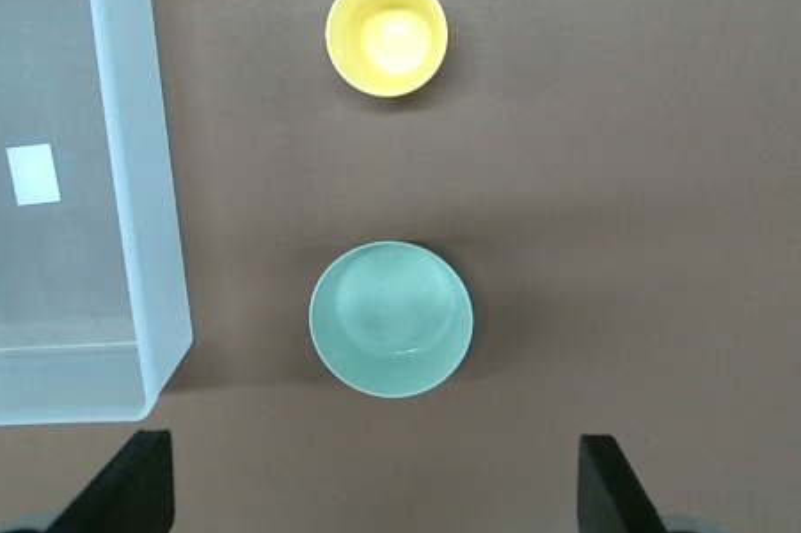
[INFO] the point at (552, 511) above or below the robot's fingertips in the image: below
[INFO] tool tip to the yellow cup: 39.0 centimetres
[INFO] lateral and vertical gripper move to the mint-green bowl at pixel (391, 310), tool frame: left by 1.5 centimetres; down by 7.1 centimetres
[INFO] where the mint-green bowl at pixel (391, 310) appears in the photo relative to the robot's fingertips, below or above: above
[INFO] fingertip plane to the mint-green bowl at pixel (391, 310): 38.1 centimetres
